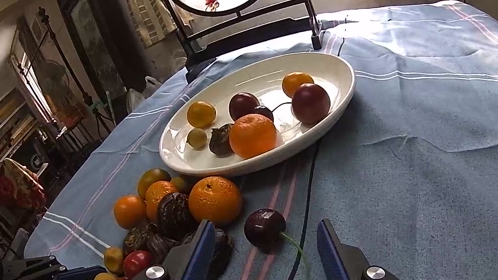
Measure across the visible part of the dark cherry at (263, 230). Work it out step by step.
Actual span ≈ 2.9 cm
Endpoints: (253, 246), (278, 210)
Apparent span = sqrt((278 - 253)^2 + (246 - 210)^2) = 44 px
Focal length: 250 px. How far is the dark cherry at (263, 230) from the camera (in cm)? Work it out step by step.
Distance from the camera = focal length * actual span / apparent span = 250 * 2.9 / 44 = 16.5 cm
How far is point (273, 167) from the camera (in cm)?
23.8
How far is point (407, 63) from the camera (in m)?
0.302
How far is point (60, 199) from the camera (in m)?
0.383
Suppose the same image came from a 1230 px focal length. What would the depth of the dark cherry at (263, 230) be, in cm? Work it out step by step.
Distance from the camera = focal length * actual span / apparent span = 1230 * 2.9 / 44 = 81.1 cm
